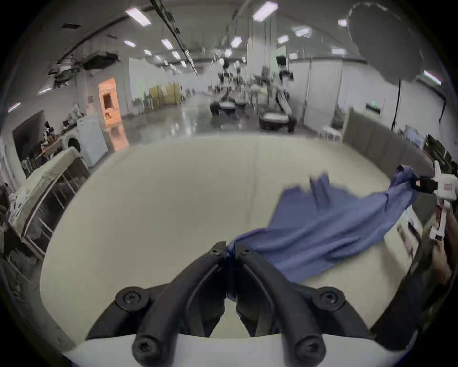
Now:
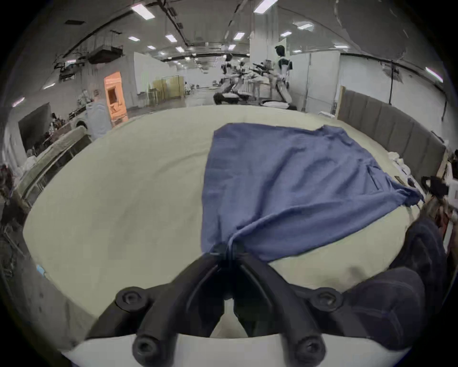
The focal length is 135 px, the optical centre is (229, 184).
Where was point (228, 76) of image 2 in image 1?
[225, 85]
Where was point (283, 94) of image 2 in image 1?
[282, 106]
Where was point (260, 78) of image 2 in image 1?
[258, 89]
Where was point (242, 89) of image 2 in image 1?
[240, 97]
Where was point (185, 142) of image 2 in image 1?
[192, 237]
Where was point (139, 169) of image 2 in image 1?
[154, 282]
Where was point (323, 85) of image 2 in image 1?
[324, 95]
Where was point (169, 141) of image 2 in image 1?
[173, 231]
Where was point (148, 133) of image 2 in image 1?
[145, 201]
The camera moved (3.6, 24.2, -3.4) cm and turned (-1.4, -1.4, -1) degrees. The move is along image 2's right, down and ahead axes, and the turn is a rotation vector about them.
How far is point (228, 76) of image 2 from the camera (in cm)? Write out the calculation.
In image 1: (225, 85)
Lens distortion: too large to triangulate
Estimated depth ≈ 283.1 cm
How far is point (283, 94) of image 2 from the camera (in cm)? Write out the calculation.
In image 1: (282, 106)
Lens distortion: too large to triangulate
Estimated depth ≈ 211.2 cm
